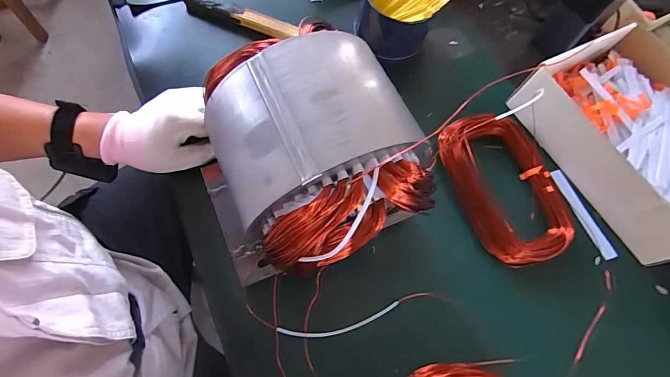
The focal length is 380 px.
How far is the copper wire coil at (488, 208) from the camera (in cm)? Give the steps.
Endpoints: (465, 116), (542, 262)
Actual size ≈ 18.8 cm
Size in the image = √((542 - 465)² + (262 - 116)²) = 165 px
Distance from the camera = focal length × actual size / size in the image = 380 × 18.8 / 165 = 43.3 cm
